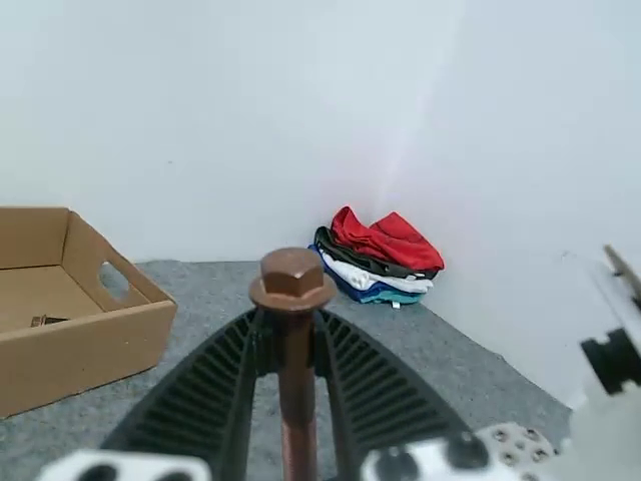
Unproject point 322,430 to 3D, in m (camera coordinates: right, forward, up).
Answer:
(0.003, 0.400, -0.168)

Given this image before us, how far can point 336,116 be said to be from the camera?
0.67 m

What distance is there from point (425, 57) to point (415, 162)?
17.1 cm

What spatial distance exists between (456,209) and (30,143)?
59.1cm

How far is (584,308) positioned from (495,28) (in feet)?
1.42

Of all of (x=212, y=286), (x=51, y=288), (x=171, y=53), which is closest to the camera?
(x=51, y=288)

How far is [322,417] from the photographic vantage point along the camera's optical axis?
41.5 centimetres

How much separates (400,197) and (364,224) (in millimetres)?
82

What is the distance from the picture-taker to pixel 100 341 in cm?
33.2

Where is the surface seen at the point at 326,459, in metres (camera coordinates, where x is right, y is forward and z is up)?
(0.006, 0.372, -0.180)

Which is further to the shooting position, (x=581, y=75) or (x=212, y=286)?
(x=581, y=75)

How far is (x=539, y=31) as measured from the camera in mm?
647

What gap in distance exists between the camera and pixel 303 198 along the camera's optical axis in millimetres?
706

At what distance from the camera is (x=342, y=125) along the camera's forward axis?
691 millimetres

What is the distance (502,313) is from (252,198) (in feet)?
1.36

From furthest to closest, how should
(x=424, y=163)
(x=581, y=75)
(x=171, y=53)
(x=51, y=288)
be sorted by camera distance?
(x=424, y=163), (x=581, y=75), (x=171, y=53), (x=51, y=288)

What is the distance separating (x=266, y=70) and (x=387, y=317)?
384 millimetres

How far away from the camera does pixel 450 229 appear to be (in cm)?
75.3

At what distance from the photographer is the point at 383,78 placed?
0.70 m

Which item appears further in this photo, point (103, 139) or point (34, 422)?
point (103, 139)

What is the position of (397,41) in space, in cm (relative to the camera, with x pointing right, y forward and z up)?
(11.8, 68.8, 30.0)

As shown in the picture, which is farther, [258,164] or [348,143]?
[348,143]

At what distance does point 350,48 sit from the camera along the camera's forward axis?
63.4 centimetres
